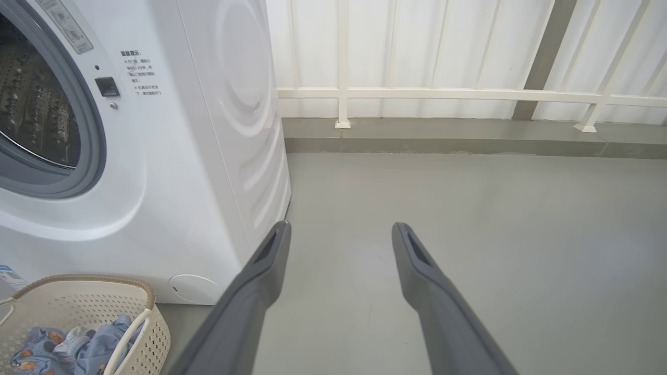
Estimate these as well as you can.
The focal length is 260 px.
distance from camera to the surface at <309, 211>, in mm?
Estimated at 783 mm.
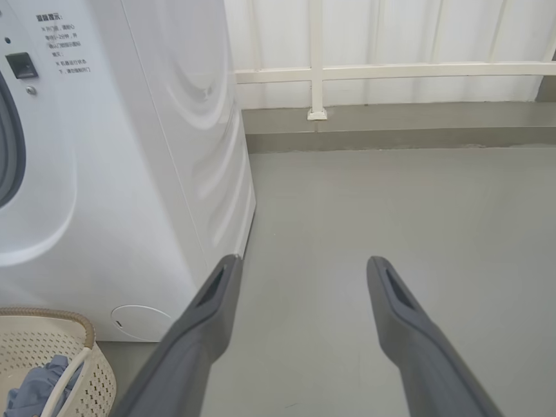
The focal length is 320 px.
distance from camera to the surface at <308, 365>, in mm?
Estimated at 482 mm.
